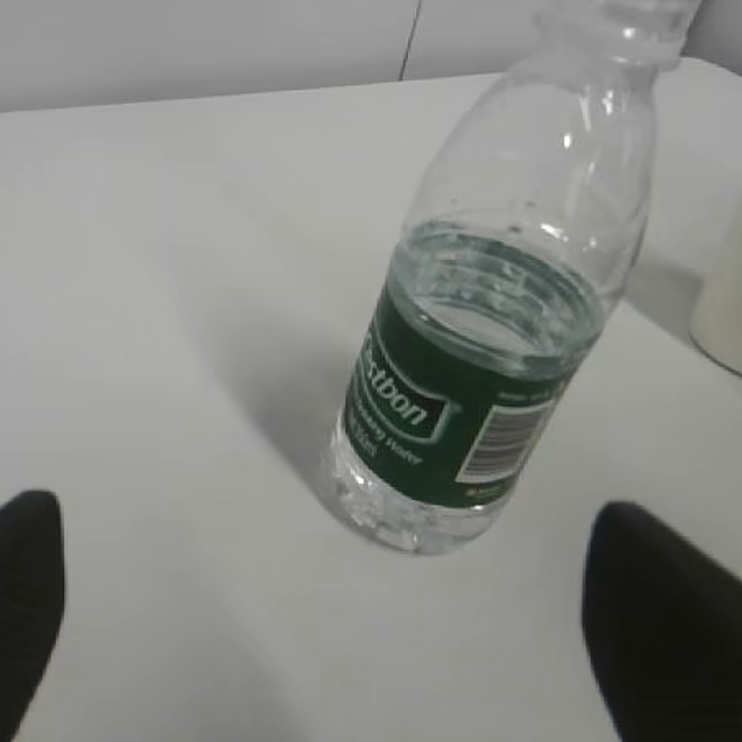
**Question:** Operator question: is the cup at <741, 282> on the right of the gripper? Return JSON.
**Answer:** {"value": true}

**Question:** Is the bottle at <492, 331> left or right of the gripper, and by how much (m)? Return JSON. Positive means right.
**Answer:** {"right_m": 0.040}

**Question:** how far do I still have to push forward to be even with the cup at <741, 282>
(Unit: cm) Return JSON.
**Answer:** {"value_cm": 22.6}

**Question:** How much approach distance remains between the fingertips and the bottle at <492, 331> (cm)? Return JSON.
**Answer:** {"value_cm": 8.6}

